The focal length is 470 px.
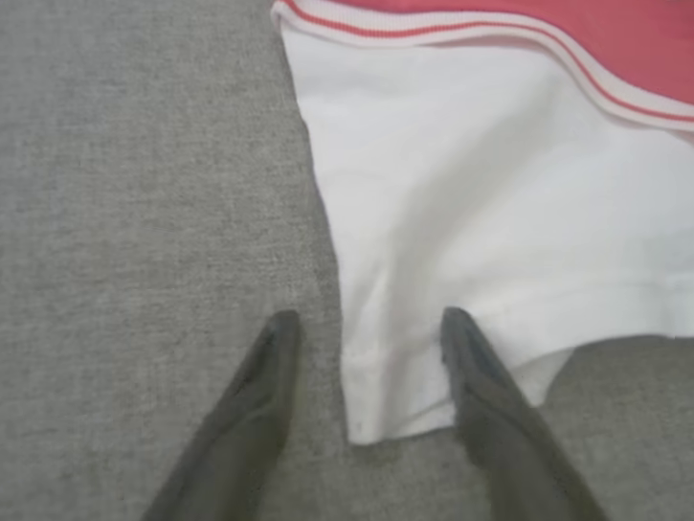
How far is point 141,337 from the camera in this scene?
0.304ft

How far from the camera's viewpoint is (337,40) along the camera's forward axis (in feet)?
0.439

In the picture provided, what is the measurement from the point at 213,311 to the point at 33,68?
8.1 cm

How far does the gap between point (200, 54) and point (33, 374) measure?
0.091m

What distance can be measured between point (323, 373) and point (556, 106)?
98 millimetres

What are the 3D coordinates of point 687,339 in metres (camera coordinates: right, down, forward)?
(0.089, 0.020, 0.115)

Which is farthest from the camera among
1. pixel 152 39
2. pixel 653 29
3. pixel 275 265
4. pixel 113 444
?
pixel 653 29

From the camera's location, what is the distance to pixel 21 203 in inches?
3.99

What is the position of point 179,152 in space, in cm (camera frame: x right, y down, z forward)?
(-4.0, -2.5, 11.4)

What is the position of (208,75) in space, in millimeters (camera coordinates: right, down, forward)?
(-37, -49, 127)

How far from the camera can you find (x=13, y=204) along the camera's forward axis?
0.101 meters

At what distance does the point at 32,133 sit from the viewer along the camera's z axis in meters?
0.110

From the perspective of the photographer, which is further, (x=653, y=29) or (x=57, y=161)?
(x=653, y=29)

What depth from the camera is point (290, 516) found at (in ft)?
0.274

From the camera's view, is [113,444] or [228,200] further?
[228,200]

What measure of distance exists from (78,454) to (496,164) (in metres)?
0.110

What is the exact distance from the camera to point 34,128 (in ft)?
0.364

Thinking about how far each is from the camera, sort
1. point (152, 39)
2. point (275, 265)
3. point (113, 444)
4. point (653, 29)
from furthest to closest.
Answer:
point (653, 29) → point (152, 39) → point (275, 265) → point (113, 444)

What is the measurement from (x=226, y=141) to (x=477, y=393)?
0.273 feet

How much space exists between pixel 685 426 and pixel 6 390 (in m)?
0.145

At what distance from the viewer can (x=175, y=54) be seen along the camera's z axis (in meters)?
0.129

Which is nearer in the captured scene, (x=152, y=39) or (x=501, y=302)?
(x=501, y=302)

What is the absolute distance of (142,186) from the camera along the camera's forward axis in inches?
4.24
